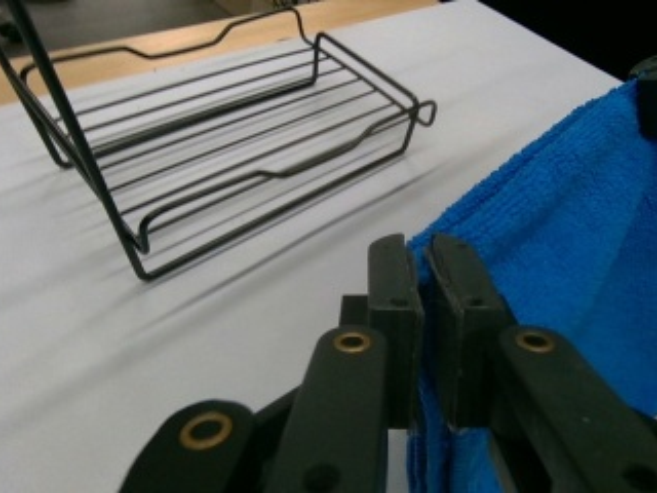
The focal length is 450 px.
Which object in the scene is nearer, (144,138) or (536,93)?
(144,138)

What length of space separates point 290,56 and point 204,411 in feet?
1.28

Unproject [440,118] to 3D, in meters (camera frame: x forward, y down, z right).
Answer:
(0.364, -0.107, 0.094)

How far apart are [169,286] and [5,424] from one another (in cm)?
8.4

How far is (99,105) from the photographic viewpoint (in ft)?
1.09

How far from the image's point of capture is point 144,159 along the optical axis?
0.30 m

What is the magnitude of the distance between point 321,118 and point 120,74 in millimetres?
177

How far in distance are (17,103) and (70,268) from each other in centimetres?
15.7

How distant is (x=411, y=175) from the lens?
1.024 ft

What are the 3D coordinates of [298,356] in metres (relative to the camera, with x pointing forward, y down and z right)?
(0.217, 0.053, -0.014)

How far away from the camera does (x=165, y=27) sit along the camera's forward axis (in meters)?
1.67

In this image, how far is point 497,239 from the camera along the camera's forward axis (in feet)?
0.37

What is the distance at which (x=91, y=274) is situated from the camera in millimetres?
239

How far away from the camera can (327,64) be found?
1.311 ft

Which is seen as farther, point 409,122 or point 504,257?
point 409,122

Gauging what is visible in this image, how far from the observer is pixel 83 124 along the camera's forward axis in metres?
0.32

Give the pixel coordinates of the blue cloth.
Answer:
(596, 235)

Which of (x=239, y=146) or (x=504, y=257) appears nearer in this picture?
(x=504, y=257)
